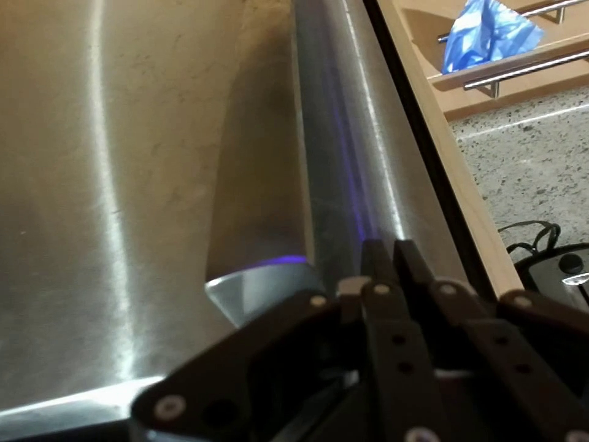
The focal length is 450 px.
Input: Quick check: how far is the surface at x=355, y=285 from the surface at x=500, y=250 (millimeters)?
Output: 206
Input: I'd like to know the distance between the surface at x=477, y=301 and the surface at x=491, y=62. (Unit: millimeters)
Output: 584
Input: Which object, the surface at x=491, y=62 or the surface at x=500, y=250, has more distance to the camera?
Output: surface at x=491, y=62
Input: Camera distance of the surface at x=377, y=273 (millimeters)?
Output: 141
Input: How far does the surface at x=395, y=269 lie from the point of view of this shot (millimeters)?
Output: 148
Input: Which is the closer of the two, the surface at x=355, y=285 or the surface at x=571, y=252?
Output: surface at x=355, y=285
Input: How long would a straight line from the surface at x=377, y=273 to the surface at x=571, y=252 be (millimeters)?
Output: 610
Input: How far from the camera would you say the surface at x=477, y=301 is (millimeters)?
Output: 122
